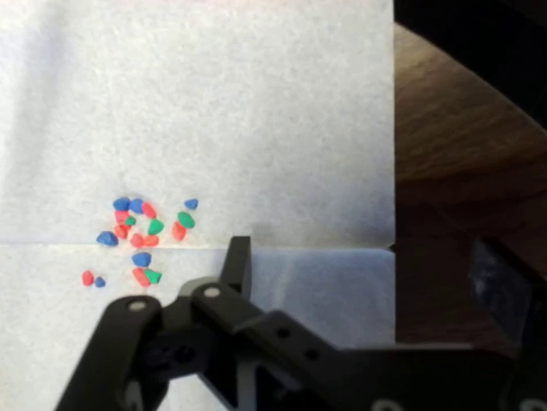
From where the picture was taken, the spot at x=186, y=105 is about 181 millimeters away.
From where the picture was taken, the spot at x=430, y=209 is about 171 millimeters away.
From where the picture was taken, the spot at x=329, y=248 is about 186 millimeters away.
